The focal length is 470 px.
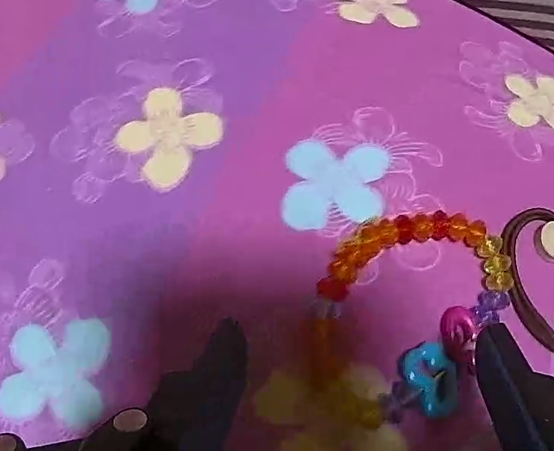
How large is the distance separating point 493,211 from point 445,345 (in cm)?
5.5

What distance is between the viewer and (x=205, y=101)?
0.17m

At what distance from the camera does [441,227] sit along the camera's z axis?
0.15 meters

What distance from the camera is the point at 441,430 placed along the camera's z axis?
0.12 metres

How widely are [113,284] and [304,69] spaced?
0.11 meters

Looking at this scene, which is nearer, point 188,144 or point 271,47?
point 188,144

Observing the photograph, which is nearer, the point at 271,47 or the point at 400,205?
the point at 400,205

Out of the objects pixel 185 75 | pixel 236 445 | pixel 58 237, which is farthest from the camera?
pixel 185 75

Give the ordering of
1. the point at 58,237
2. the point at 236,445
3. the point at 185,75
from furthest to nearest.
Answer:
the point at 185,75
the point at 58,237
the point at 236,445

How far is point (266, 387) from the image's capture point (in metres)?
0.13

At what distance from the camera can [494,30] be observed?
19.9cm

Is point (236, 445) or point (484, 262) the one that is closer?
point (236, 445)

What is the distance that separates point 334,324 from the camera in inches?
5.43

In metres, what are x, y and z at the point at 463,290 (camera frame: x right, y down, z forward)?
(0.061, 0.022, 0.144)

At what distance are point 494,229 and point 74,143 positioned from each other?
0.16 meters

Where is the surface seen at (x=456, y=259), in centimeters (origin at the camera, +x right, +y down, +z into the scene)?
(6.0, 1.2, 14.9)

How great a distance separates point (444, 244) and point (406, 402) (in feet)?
0.18

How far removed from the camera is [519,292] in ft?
0.47

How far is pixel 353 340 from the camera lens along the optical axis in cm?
13.6

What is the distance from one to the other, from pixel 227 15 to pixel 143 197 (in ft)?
0.30

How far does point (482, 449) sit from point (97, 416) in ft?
0.38

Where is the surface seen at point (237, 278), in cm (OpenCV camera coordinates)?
(-1.2, 1.6, 14.2)

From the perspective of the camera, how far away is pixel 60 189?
151 millimetres
